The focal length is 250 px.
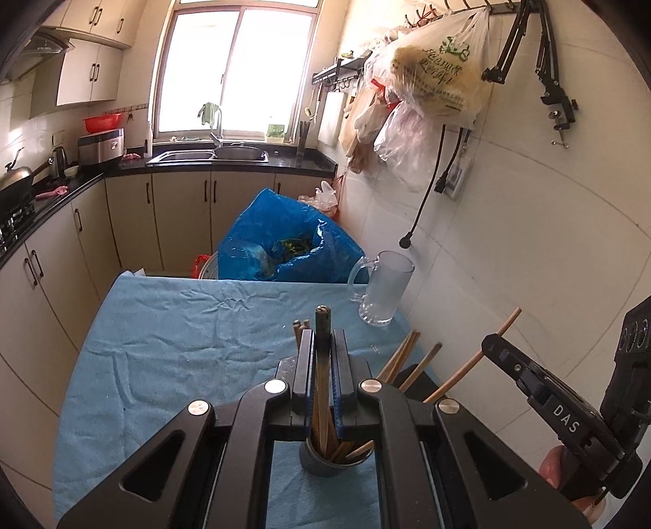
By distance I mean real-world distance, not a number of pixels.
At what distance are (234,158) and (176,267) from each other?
0.816 m

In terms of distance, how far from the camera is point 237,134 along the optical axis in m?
1.626

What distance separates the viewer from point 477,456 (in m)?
0.048

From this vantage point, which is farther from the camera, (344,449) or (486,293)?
(486,293)

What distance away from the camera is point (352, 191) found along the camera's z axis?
1145mm

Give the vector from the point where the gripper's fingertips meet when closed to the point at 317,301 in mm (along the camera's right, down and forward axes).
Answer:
(-13, 30, 435)

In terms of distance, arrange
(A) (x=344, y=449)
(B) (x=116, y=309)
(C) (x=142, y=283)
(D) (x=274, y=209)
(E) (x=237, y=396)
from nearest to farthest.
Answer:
(A) (x=344, y=449)
(E) (x=237, y=396)
(B) (x=116, y=309)
(C) (x=142, y=283)
(D) (x=274, y=209)

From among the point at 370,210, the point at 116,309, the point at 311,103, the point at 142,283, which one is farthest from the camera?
the point at 311,103

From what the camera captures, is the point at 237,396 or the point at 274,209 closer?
the point at 237,396

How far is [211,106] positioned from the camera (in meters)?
1.241

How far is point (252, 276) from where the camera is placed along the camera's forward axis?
29.95 inches

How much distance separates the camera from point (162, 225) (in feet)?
4.236

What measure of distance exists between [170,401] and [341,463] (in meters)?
0.268

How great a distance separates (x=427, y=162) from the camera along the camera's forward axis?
591 mm

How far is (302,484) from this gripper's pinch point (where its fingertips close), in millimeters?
279

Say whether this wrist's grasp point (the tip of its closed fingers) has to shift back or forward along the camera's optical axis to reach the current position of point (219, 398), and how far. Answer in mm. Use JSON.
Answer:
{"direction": "forward", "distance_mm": 199}

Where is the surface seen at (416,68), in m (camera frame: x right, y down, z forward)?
(0.189, -0.415, 0.354)

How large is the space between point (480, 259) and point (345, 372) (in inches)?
20.56

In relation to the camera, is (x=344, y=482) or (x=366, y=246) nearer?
(x=344, y=482)

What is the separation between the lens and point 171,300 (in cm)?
46.5

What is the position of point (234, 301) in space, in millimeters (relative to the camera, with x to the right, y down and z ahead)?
(-189, 61, 509)

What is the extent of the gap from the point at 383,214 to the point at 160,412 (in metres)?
0.877

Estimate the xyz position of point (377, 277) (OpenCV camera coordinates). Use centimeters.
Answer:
(10.8, 1.0, 49.2)

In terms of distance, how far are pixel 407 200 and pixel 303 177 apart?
31.39 inches

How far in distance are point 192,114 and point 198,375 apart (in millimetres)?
1948

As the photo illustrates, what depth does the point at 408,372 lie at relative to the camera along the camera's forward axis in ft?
1.437

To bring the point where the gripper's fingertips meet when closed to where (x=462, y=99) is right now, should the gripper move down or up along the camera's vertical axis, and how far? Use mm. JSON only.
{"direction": "up", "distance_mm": 391}
